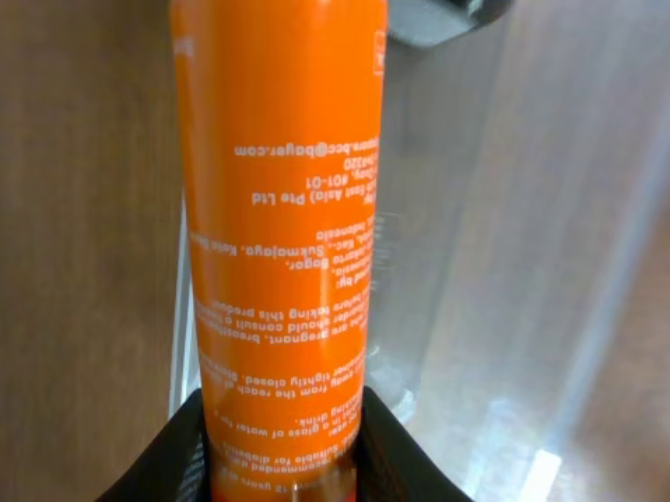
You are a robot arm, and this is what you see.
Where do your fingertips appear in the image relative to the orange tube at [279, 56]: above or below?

below

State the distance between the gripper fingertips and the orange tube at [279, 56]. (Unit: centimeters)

7.0 centimeters

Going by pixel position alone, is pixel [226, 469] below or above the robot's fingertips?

below

